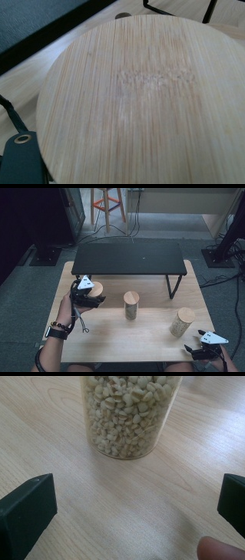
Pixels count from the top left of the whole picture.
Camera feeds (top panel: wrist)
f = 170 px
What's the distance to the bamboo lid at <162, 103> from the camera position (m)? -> Approximately 0.061 m.
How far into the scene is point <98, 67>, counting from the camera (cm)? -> Approximately 7.1 cm.
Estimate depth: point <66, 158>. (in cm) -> Approximately 5.5 cm.
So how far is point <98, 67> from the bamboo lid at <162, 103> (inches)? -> Approximately 1.2 in.
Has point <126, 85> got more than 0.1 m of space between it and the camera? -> No.
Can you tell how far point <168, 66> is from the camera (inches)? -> Approximately 2.7 in.
